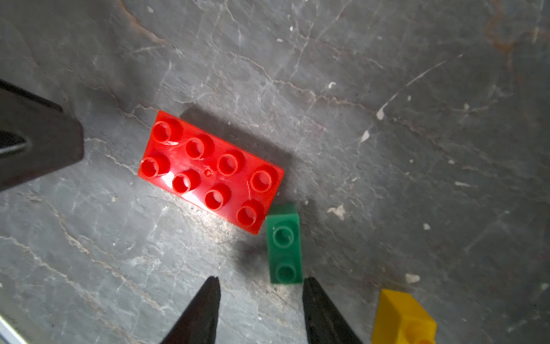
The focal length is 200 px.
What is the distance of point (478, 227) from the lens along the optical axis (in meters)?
0.108

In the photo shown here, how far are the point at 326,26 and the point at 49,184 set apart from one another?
0.592 feet

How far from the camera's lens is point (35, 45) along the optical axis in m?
0.105

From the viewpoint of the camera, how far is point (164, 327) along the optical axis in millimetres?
119

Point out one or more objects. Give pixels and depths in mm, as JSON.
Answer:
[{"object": "red brick", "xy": [210, 171], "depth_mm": 91}, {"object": "dark-green brick", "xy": [284, 246], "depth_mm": 88}]

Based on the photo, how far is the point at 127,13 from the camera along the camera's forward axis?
0.102 m

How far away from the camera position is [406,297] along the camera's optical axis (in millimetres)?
108

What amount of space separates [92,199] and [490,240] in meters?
0.222

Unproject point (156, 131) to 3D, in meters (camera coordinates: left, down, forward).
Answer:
(0.054, -0.017, 0.086)

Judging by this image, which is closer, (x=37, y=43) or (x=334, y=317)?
(x=334, y=317)

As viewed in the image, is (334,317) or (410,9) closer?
(334,317)

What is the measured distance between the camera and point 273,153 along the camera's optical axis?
10.7 cm

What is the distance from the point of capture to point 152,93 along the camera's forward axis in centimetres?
10.6

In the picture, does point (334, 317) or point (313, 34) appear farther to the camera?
point (313, 34)

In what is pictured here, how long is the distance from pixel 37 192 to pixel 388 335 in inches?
8.39

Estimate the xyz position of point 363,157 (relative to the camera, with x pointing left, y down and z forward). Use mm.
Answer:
(-46, -7, 106)

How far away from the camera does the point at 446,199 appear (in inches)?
4.21

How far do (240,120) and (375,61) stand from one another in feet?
0.241
